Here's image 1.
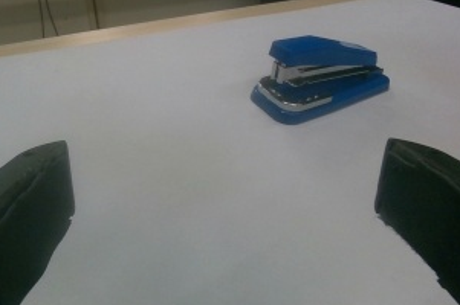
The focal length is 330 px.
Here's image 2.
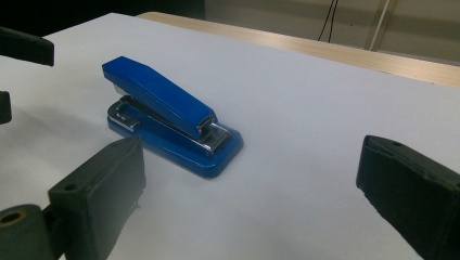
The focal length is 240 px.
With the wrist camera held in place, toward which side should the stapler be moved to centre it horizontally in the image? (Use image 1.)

left

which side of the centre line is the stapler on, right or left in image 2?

left

